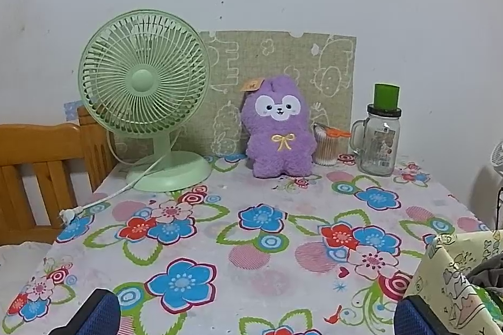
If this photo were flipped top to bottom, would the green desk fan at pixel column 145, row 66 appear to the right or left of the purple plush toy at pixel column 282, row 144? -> Left
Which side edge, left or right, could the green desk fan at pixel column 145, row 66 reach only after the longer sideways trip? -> Right
